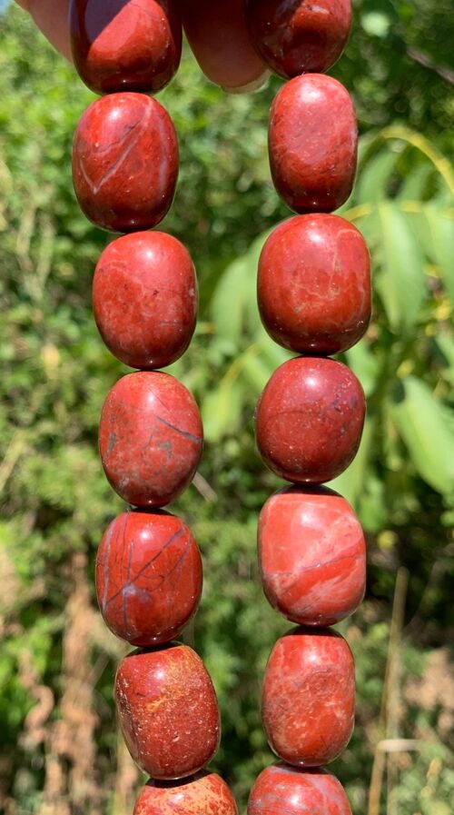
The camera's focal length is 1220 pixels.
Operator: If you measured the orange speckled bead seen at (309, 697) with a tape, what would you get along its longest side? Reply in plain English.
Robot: At its longest, the orange speckled bead seen at (309, 697) measures roughly 20 millimetres.
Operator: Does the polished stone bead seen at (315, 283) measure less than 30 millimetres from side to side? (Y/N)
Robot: Y
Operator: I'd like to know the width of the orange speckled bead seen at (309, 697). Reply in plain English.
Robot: The real width of the orange speckled bead seen at (309, 697) is roughly 13 millimetres.
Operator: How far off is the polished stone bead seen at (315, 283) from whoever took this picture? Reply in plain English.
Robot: Judging by eye, the polished stone bead seen at (315, 283) is 175 millimetres from the camera.
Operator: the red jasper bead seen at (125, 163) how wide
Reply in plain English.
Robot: In reality, the red jasper bead seen at (125, 163) is 15 millimetres wide.
